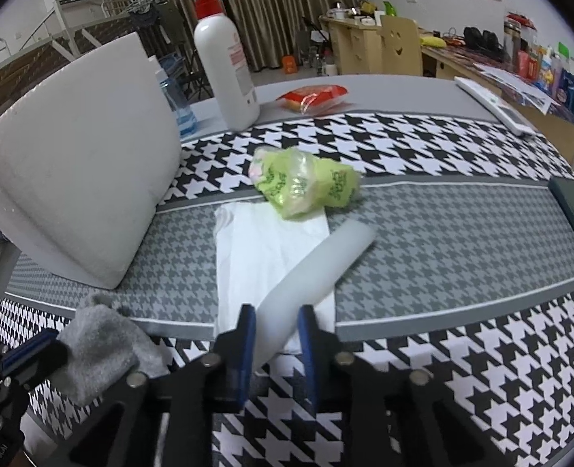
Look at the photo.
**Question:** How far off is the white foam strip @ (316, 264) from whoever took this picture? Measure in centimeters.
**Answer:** approx. 13.6 centimeters

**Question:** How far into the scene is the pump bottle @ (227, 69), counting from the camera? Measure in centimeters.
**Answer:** approx. 21.4 centimeters

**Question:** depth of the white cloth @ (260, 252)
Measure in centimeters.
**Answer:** approx. 15.0 centimeters

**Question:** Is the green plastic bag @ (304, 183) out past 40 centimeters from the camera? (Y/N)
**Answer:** N

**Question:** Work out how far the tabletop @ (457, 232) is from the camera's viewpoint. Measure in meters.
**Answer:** approx. 0.143 meters

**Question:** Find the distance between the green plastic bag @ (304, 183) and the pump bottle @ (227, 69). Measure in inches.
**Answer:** approx. 6.8 inches

